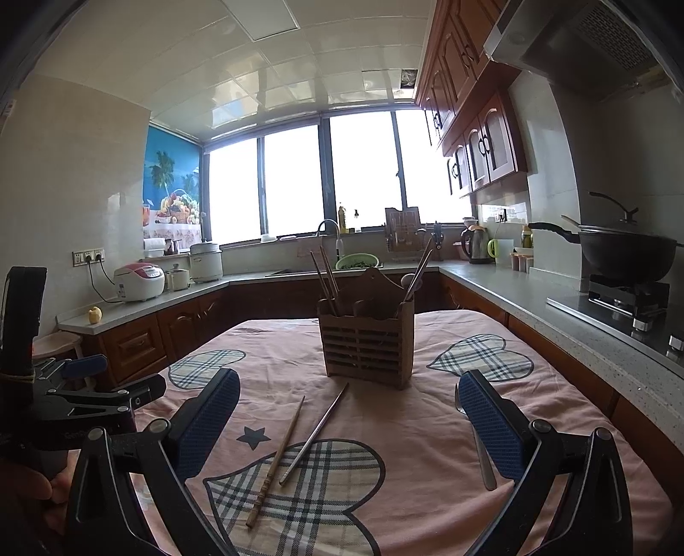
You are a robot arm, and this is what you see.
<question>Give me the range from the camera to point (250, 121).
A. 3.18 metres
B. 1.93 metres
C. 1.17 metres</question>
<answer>B</answer>
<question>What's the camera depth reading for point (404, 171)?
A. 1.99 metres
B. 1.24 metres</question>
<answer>A</answer>
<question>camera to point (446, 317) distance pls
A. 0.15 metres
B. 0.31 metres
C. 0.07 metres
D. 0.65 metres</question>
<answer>D</answer>
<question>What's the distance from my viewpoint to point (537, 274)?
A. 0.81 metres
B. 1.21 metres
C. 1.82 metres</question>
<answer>A</answer>
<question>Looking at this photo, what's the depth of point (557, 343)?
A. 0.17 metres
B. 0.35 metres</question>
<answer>B</answer>
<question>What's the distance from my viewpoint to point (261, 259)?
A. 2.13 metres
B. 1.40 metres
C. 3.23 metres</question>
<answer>A</answer>
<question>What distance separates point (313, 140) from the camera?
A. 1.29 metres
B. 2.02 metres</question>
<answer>B</answer>
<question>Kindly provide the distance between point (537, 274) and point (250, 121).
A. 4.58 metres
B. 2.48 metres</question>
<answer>B</answer>
